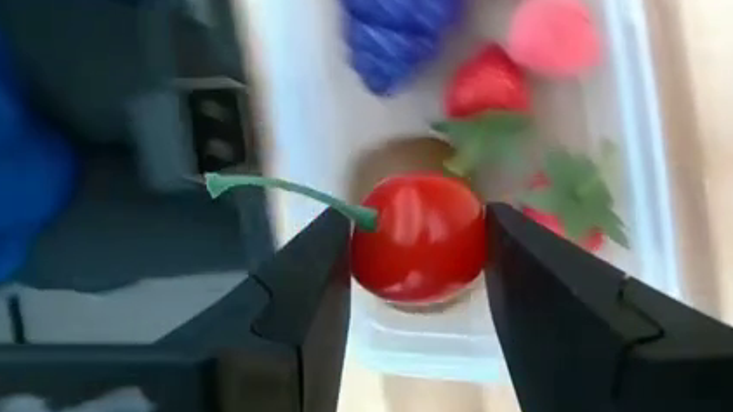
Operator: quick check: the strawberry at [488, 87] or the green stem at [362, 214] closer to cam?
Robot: The green stem.
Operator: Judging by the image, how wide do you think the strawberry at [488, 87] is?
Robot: 2.5 centimetres.
